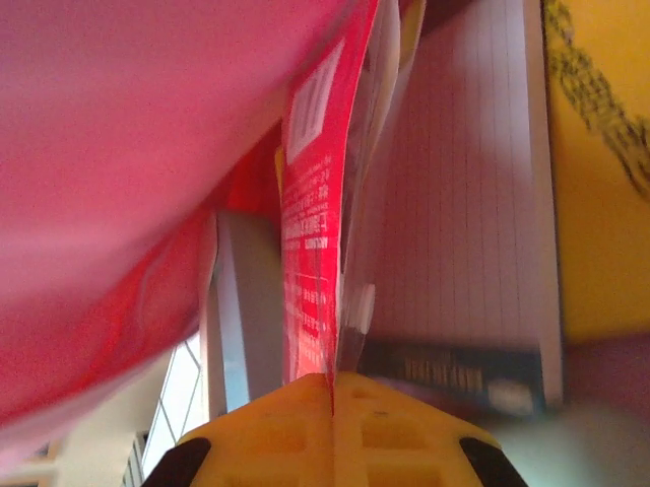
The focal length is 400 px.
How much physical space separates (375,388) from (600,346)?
0.194ft

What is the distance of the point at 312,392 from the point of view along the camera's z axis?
8.0cm

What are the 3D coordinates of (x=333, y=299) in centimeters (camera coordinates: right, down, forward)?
(0.2, 1.2, 9.4)

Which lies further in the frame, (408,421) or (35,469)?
(35,469)

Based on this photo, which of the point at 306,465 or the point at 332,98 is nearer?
the point at 306,465

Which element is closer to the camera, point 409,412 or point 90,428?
point 409,412

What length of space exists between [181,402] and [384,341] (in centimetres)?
42.2

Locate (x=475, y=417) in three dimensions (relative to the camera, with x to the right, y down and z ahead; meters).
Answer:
(0.043, 0.048, 0.112)

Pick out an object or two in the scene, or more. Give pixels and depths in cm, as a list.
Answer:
- red packet [310,223]: 11.2 cm

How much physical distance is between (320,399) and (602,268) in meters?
0.077

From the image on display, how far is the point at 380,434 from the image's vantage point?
0.071m

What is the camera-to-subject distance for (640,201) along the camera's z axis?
0.309ft

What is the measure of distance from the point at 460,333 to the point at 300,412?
66 mm

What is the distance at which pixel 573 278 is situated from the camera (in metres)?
0.103

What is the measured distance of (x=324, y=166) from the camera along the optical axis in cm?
10.3

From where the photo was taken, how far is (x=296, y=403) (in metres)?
0.075

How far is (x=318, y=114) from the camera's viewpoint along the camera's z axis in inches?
4.35

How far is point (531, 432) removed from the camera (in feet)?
0.329
